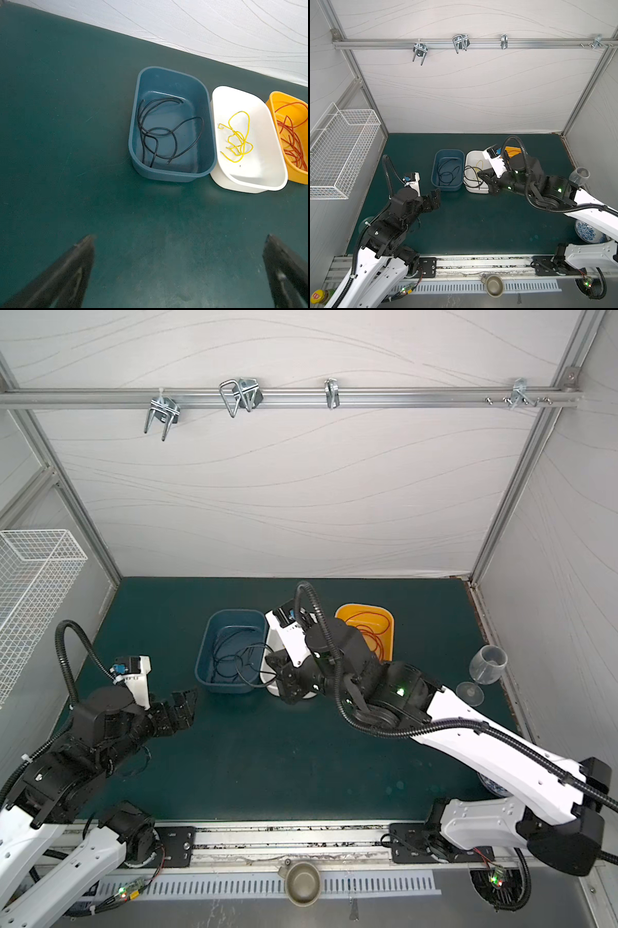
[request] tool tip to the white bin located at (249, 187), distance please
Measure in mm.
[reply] roughly 261 mm
